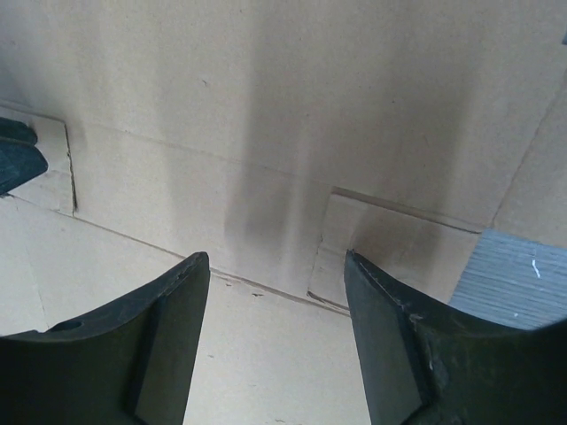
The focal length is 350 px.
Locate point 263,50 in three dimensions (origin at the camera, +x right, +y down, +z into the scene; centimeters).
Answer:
(-0.6, -6.1, 12.7)

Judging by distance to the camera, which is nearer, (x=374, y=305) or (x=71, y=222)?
(x=374, y=305)

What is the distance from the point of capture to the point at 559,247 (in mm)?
119

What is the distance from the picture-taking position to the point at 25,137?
0.593 feet

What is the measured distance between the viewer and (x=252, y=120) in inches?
5.53

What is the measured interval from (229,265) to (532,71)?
142 mm

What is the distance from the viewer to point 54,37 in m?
0.16

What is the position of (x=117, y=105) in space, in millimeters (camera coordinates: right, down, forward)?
(-75, -52, 161)

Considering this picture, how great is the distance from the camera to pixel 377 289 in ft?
0.33

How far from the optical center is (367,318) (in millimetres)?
112

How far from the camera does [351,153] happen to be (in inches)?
5.18

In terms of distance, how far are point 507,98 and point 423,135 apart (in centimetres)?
2.6

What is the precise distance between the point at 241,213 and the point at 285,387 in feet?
0.36

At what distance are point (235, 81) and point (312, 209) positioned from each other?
0.06 metres

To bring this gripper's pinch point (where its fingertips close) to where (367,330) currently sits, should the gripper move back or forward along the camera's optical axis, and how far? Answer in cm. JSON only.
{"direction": "back", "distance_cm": 3.7}

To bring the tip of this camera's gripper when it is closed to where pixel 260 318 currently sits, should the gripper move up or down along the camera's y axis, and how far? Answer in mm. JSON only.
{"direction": "down", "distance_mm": 36}

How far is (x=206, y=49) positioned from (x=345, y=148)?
66 millimetres

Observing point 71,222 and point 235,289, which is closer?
point 235,289

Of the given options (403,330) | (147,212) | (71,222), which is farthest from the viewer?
(71,222)

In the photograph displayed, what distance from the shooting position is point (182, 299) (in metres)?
0.11

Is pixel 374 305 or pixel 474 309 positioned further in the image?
pixel 474 309

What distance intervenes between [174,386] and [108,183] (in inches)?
4.77

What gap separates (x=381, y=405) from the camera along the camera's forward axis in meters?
0.10

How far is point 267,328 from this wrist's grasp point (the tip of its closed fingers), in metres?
0.06

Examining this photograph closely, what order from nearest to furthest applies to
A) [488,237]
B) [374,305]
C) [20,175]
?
[374,305]
[488,237]
[20,175]

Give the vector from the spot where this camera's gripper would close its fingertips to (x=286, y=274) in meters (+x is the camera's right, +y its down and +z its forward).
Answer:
(0.006, 0.010, 0.017)

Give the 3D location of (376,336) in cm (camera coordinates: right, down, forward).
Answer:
(2.9, 3.5, 10.2)
